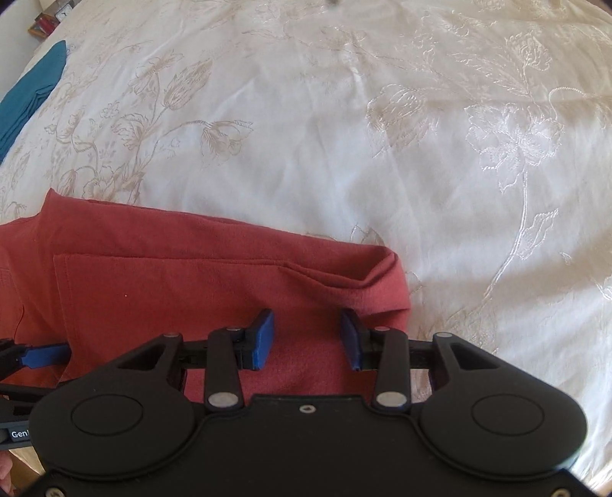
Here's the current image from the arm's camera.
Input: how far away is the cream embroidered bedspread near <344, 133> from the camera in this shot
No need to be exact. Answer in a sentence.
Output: The depth of the cream embroidered bedspread near <344, 133> is 18 cm.
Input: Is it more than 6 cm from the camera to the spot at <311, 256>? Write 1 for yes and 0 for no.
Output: 1
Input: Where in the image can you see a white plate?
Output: I can't find the white plate in this picture.
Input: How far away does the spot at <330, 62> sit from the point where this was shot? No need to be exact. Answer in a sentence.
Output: Measured from the camera, the spot at <330, 62> is 20 cm away.
